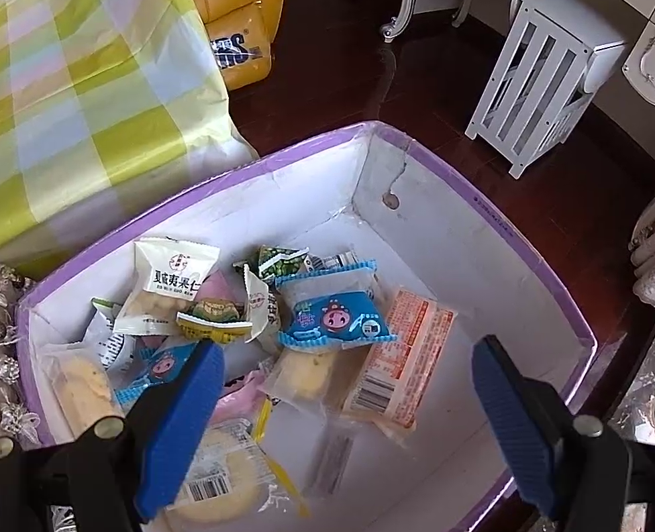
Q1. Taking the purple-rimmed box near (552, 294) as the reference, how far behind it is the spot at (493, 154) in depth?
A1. approximately 0.909 m

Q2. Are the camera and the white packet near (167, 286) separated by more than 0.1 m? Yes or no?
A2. yes

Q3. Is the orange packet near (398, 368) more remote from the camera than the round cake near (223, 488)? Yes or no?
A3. yes

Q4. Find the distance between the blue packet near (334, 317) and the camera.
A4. approximately 0.279 m

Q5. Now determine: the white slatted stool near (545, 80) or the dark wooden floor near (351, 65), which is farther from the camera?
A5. the dark wooden floor

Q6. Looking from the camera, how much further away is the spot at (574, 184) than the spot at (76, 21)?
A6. approximately 0.863 m

